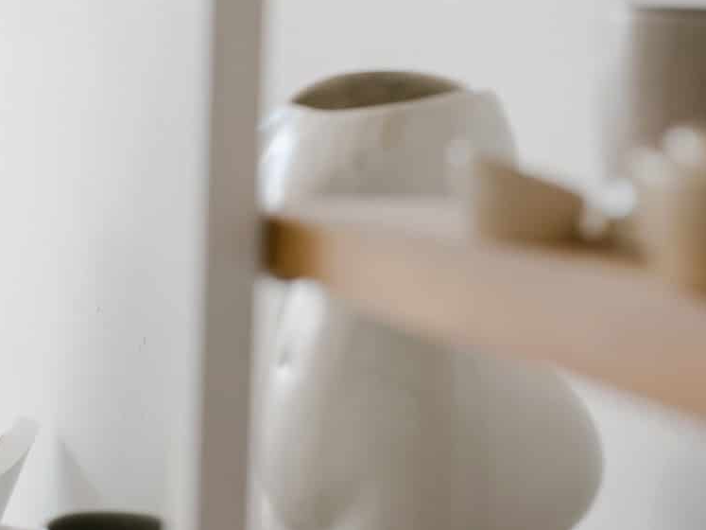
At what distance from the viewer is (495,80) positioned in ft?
3.93

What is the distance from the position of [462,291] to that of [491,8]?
689 millimetres

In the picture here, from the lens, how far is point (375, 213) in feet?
2.09

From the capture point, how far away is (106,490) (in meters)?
1.82

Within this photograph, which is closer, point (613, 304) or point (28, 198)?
point (613, 304)

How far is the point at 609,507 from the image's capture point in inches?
45.8

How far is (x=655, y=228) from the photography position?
1.68ft

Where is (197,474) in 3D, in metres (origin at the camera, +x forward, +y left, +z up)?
(0.67, 0.06, -0.08)

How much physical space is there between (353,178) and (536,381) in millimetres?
162

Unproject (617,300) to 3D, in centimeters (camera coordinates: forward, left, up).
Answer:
(49, -7, -1)

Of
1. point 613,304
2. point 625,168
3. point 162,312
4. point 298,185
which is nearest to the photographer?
point 613,304

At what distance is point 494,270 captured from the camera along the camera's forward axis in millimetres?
533

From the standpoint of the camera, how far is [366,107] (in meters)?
0.95

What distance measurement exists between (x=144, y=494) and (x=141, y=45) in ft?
1.41

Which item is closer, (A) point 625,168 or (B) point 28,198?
(A) point 625,168

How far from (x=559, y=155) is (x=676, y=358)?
26.8 inches

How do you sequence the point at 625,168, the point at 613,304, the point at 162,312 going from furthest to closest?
1. the point at 162,312
2. the point at 625,168
3. the point at 613,304

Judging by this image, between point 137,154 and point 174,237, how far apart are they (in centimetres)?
10

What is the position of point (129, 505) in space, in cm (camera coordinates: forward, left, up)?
(177, 22, -24)

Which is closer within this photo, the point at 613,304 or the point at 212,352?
the point at 613,304

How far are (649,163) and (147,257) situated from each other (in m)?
1.22

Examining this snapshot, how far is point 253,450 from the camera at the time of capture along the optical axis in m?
0.79

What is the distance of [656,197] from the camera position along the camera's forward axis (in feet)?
1.67
